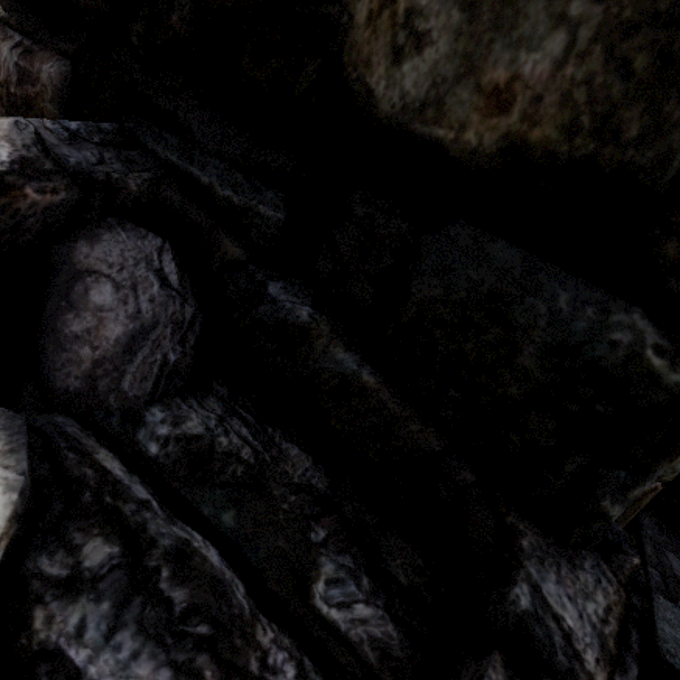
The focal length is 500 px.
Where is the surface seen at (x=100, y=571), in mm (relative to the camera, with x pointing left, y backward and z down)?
(303, -601, 291)

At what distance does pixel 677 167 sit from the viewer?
25.6 inches

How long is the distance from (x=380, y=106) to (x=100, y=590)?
0.76 meters

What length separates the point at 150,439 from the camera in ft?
2.56

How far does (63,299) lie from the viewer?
2.55ft

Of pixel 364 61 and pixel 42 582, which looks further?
pixel 364 61

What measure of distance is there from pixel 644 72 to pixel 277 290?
0.59 m

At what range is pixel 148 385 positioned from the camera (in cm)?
83

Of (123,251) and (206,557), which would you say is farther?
(123,251)

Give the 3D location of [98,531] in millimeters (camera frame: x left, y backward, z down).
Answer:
(322, -634, 253)

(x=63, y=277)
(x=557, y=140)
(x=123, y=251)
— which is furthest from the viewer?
(x=123, y=251)

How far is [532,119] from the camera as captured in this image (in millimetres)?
678

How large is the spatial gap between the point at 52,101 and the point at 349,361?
94 centimetres

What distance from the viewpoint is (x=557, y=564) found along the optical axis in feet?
2.61

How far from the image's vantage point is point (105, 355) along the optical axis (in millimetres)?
772

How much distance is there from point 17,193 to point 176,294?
283 mm

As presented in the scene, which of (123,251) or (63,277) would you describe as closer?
(63,277)

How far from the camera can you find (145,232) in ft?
2.94

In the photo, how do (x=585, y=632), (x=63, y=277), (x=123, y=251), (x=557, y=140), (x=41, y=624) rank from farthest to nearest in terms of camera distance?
(x=123, y=251) → (x=63, y=277) → (x=585, y=632) → (x=557, y=140) → (x=41, y=624)

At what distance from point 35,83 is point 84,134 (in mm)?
382

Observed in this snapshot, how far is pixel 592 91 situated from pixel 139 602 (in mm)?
847

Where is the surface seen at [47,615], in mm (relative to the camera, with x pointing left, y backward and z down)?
(338, -544, 316)

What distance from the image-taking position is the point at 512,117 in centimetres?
69
